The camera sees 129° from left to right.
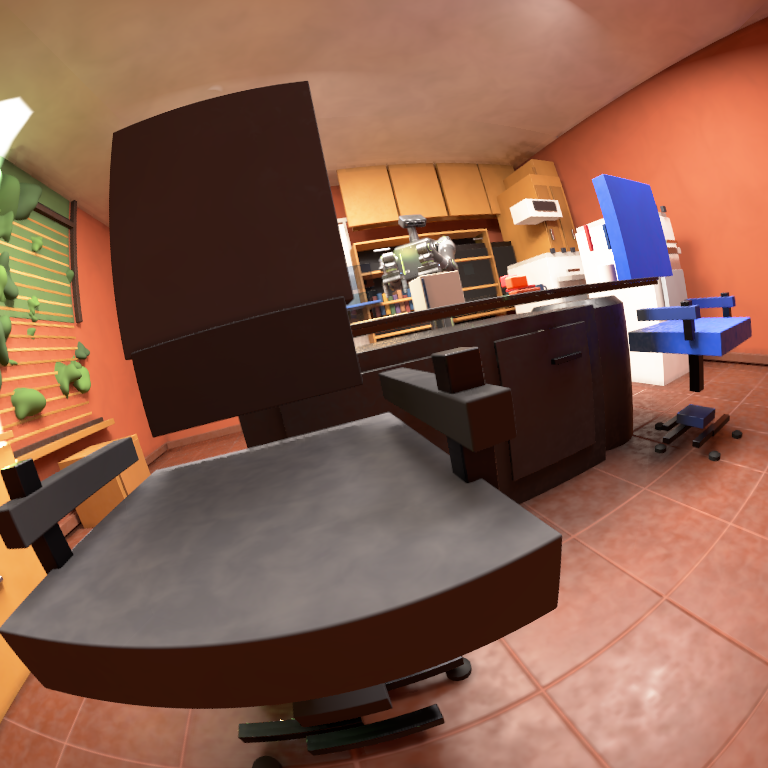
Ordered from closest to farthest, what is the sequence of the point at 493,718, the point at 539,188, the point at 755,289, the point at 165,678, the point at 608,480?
the point at 165,678, the point at 493,718, the point at 608,480, the point at 755,289, the point at 539,188

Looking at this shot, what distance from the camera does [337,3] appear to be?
3.387 feet

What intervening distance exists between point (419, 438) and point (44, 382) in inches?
105.44

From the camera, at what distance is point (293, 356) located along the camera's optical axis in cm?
64.1

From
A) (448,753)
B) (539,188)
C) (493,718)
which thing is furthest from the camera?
(539,188)

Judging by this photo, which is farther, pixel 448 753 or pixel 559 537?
pixel 448 753

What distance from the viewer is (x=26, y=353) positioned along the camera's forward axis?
139.5 cm

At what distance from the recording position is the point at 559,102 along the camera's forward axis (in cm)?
221.0

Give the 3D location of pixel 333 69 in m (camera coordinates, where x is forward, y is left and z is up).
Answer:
(1.656, 0.354, 2.203)

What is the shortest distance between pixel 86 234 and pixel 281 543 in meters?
3.770

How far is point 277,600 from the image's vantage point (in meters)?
0.215

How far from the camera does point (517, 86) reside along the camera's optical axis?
79.23 inches

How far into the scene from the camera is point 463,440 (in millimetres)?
318

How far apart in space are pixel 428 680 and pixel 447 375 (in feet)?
2.324

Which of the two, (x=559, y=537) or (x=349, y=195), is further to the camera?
(x=349, y=195)

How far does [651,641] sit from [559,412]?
2.906 feet

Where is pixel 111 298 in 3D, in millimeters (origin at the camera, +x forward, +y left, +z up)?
(2730, 2882, 904)

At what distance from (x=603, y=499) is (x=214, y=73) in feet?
10.165

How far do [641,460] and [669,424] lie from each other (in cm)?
28.2

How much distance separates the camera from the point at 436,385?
1.301 feet

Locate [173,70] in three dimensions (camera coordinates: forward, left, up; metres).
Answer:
(1.163, 1.290, 1.921)

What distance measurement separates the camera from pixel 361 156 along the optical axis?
3.116m

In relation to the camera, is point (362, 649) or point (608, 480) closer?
point (362, 649)
